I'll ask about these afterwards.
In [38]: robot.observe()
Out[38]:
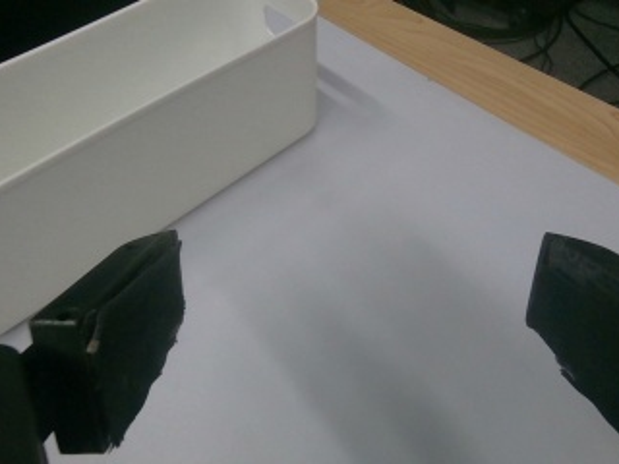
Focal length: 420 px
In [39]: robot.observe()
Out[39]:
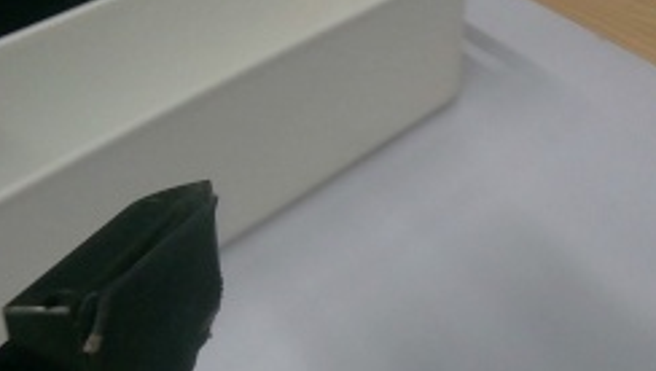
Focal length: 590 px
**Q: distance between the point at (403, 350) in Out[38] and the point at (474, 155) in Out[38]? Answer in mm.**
The distance from the point at (403, 350) in Out[38] to the point at (474, 155) in Out[38] is 156 mm.

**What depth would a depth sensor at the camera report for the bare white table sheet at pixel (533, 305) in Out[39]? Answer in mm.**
The distance from the camera to the bare white table sheet at pixel (533, 305) in Out[39] is 249 mm.

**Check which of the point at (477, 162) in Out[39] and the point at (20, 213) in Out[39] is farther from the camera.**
Between the point at (477, 162) in Out[39] and the point at (20, 213) in Out[39], the more distant from the lens is the point at (477, 162) in Out[39].

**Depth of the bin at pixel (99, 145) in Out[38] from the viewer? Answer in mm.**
The depth of the bin at pixel (99, 145) in Out[38] is 205 mm.

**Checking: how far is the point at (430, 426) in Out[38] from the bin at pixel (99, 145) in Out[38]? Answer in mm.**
The estimated distance from the bin at pixel (99, 145) in Out[38] to the point at (430, 426) in Out[38] is 212 mm.

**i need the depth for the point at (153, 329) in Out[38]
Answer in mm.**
The estimated depth of the point at (153, 329) in Out[38] from the camera is 75 mm.

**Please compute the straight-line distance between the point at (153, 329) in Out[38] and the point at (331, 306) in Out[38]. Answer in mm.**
The vector from the point at (153, 329) in Out[38] to the point at (331, 306) in Out[38] has a length of 177 mm.

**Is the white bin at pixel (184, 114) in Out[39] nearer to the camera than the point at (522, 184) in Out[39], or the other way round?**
Measured from the camera, the closer of the point at (522, 184) in Out[39] and the white bin at pixel (184, 114) in Out[39] is the white bin at pixel (184, 114) in Out[39].

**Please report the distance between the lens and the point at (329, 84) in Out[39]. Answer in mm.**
The estimated depth of the point at (329, 84) in Out[39] from the camera is 265 mm.

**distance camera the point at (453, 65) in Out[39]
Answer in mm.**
The point at (453, 65) in Out[39] lies at roughly 310 mm from the camera.

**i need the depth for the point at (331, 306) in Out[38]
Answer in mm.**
Along the camera's viewing axis, the point at (331, 306) in Out[38] is 245 mm out.

